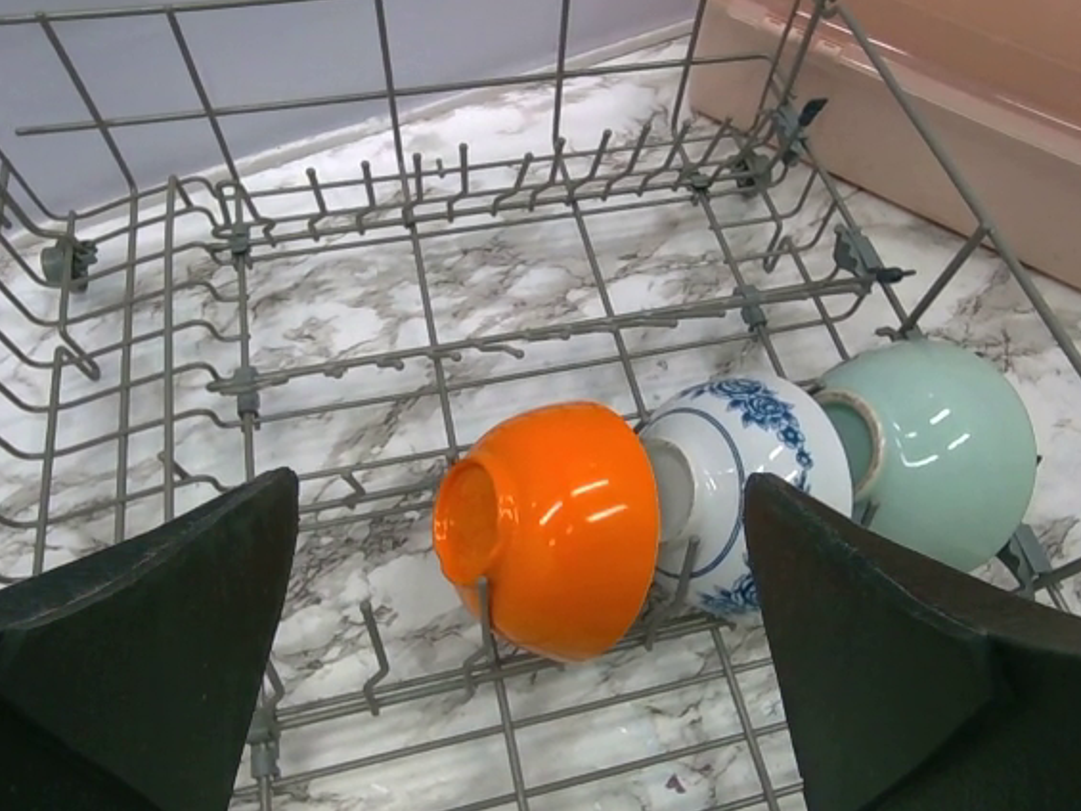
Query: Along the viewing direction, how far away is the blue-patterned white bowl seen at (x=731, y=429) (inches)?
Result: Seen from the camera, the blue-patterned white bowl seen at (x=731, y=429) lies at a depth of 13 in.
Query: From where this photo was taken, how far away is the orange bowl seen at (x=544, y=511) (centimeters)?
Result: The orange bowl seen at (x=544, y=511) sits 30 cm from the camera.
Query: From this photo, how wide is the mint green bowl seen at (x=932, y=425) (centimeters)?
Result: Edge to edge, the mint green bowl seen at (x=932, y=425) spans 8 cm.
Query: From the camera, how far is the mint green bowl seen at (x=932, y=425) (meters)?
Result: The mint green bowl seen at (x=932, y=425) is at a depth of 0.32 m.
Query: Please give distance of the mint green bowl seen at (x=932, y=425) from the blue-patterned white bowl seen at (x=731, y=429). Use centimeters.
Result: The mint green bowl seen at (x=932, y=425) and the blue-patterned white bowl seen at (x=731, y=429) sit about 9 cm from each other.
